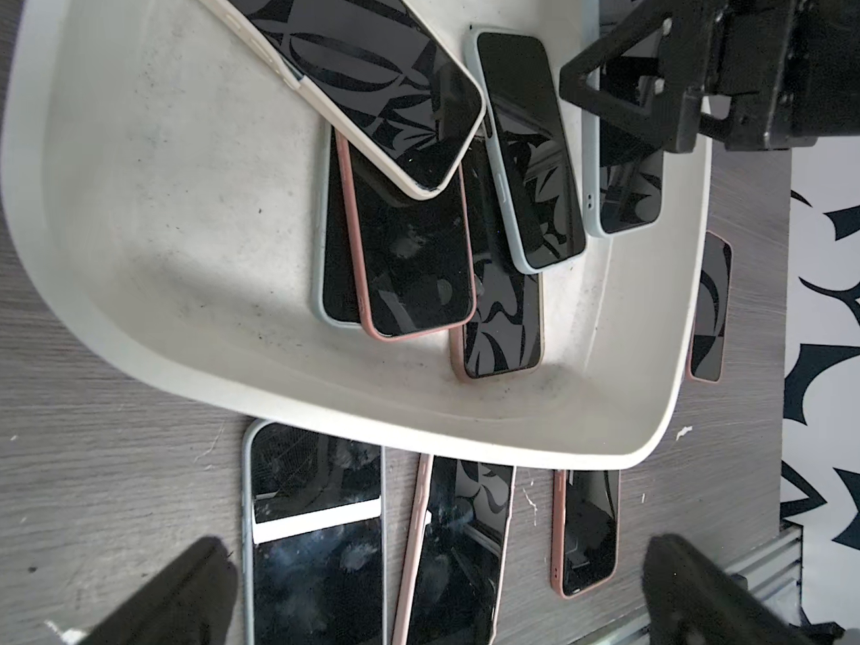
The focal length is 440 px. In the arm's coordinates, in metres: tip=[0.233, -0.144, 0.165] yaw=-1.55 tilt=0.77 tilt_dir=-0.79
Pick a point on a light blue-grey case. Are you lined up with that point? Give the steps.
Light blue-grey case: at (626, 185)
Going straight down, the gripper lands at: (253, 436)
Gap right in the image ≈ 0.181 m
Gap up in the image ≈ 0.123 m
Image right, in the arm's axes = (cos(yaw), sin(yaw)) = (cos(-1.55), sin(-1.55)) = (0.021, -1.000)
Image up, in the arm's axes = (-sin(yaw), cos(yaw)) = (1.000, 0.021)
Move = gap right · image right + gap up · image up = 0.181 · (0.021, -1.000) + 0.123 · (1.000, 0.021) = (0.127, -0.178) m
New position = tip + move = (0.233, -0.144) + (0.127, -0.178) = (0.360, -0.322) m
Length of the move = √(0.127² + (-0.178)²) = 0.219 m
Lined up (within 0.02 m)? 0.219 ≥ 0.02, so no
